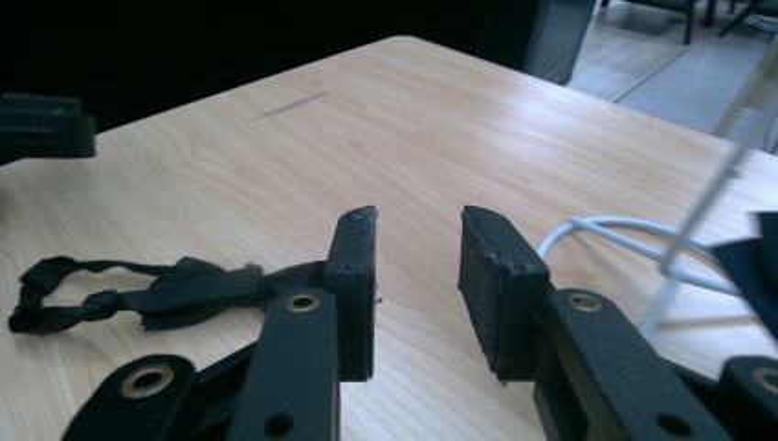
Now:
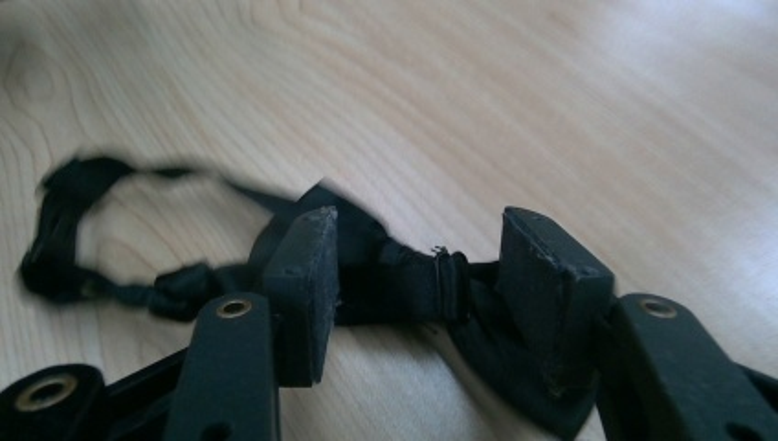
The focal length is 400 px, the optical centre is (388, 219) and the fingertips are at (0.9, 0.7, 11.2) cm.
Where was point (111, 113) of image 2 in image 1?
[65, 231]
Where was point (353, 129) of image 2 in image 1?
[219, 223]
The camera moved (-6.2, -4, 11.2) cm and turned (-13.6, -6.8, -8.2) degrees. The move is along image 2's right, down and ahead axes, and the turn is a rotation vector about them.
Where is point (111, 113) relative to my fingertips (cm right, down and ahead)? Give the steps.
In image 1: (65, 231)
Lens distortion: small, but the shift is too small to rely on once the turn is undone
Estimated depth: about 15.7 cm
Right of the camera = (x - centre x) * depth / focal length = (111 - 388) * 15.7 / 400 = -10.9 cm
Down from the camera = (y - centre y) * depth / focal length = (113 - 219) * 15.7 / 400 = -4.2 cm
From the fingertips = (right, down, depth) - fingertips = (-10.9, -4.2, 15.7) - (0.9, 0.7, 11.2) = (-11.8, -4.9, 4.5) cm
If I closed now, would that point be between the fingertips? no
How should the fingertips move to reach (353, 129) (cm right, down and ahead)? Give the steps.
In image 1: (219, 223)
Lens distortion: small
Corrected for the turn = (219, 223) rotated by (13.6, 6.8, 8.2) degrees = (276, 108)
Shift in x = 276 - 353 = -77 px
Pixels from centre = 276 - 388 = -112 px
Depth = (focal length * move right - pixels from centre * move ahead) / shift = (400 * (-6.2) - (-112) * 11.2) / (-77) = (-2480 - (-1254.4)) / (-77) = -1225.6 / (-77) = 15.9 cm
Right of the camera = (x - centre x) * depth / focal length = (353 - 388) * 15.9 / 400 = -1.4 cm
Down from the camera = (y - centre y) * depth / focal length = (129 - 219) * 15.9 / 400 = -3.6 cm
From the fingertips = (right, down, depth) - fingertips = (-1.4, -3.6, 15.9) - (0.9, 0.7, 11.2) = (-2.3, -4.3, 4.7) cm
If I closed now, would that point be between the fingertips? no
